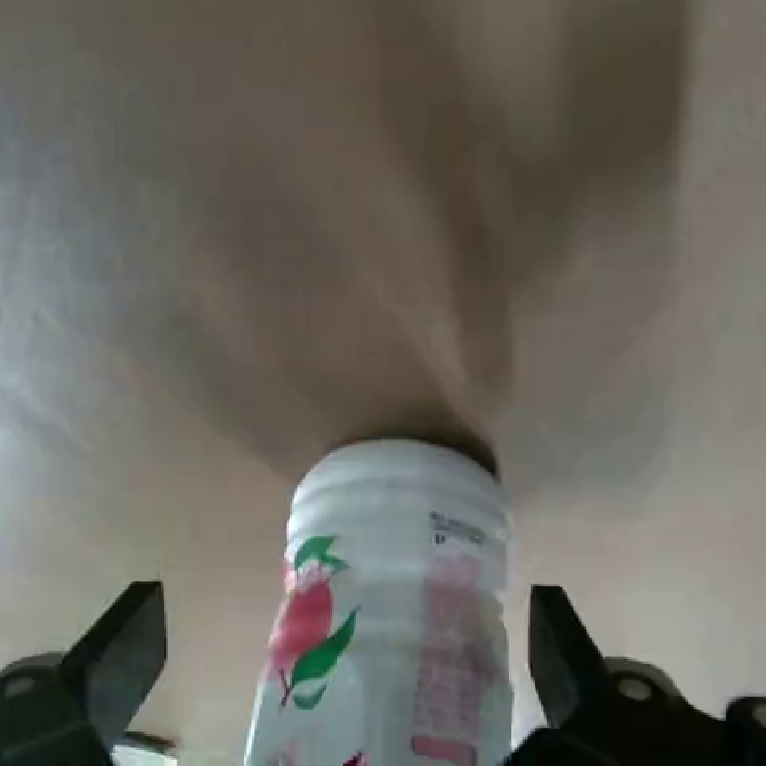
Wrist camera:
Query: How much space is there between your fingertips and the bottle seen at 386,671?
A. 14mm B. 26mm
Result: B.
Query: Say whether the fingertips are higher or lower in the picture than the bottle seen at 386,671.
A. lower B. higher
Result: B.
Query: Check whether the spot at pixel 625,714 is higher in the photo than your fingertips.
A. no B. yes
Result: A.
